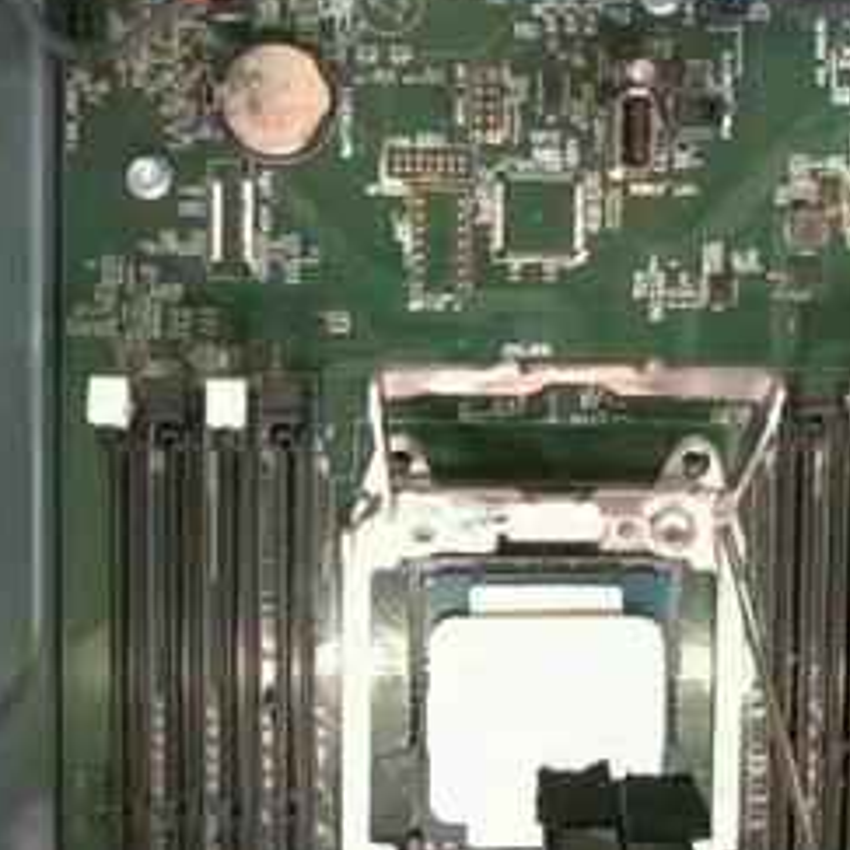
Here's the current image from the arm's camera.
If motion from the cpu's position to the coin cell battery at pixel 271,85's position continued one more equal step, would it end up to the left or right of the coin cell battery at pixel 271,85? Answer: left
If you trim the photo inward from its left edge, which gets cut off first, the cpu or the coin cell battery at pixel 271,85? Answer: the coin cell battery
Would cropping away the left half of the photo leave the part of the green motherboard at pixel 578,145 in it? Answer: yes
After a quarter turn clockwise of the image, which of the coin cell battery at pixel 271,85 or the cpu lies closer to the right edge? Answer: the coin cell battery
